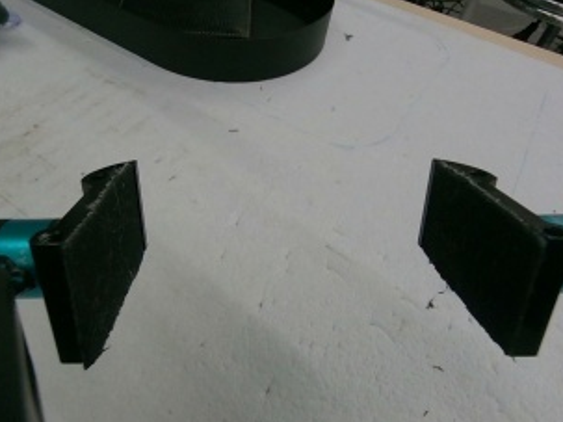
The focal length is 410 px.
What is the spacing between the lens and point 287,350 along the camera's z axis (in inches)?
6.03

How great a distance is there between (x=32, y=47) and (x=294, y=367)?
26.5cm

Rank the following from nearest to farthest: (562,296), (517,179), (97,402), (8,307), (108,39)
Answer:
(8,307) < (97,402) < (562,296) < (517,179) < (108,39)

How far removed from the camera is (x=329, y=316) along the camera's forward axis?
16.5cm

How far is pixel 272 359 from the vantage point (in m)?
0.150

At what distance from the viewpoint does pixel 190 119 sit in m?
0.232

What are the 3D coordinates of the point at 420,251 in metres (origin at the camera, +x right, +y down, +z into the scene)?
(0.064, 0.019, 0.192)

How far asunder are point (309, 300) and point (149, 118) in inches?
5.48

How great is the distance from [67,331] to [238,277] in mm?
100

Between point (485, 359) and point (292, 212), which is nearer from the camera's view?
point (485, 359)

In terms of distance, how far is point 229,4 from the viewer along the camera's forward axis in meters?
0.300

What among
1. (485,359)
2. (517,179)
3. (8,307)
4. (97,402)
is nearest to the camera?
(8,307)

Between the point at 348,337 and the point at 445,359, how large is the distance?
3.7 centimetres

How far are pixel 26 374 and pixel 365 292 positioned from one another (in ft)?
0.469

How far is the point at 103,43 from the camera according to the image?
0.272 meters

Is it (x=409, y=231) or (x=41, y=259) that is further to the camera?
(x=409, y=231)

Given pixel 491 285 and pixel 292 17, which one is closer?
pixel 491 285

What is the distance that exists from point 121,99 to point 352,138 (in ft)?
0.456

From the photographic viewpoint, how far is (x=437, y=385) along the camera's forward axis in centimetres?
15.3

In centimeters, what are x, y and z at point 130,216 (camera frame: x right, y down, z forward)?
(-3.9, 0.1, 10.1)

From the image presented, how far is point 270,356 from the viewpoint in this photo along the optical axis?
0.495ft

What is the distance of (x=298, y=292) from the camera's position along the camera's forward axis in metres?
0.170

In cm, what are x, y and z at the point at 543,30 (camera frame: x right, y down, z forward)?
(57.9, -40.1, 93.5)
